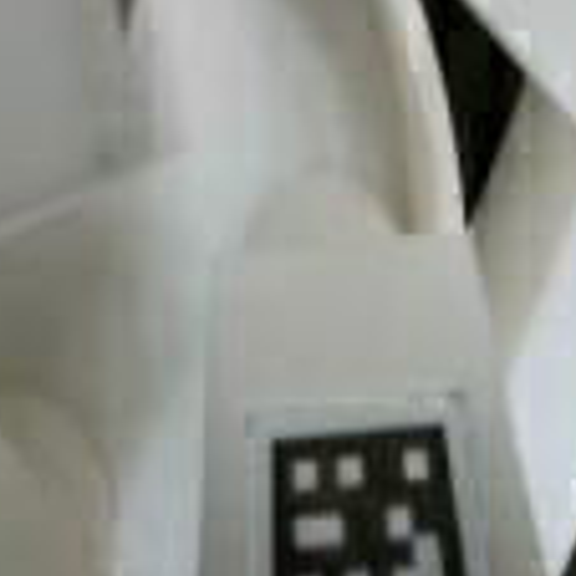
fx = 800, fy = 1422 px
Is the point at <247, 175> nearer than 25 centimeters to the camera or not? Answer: Yes
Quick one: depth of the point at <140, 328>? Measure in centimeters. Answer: Around 14.0 centimeters
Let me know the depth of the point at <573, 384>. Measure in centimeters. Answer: Around 12.3 centimeters
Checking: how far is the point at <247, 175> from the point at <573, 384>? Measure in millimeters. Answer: Around 56 millimeters
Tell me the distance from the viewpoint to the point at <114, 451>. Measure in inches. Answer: Around 5.7 inches
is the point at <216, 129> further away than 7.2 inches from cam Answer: No
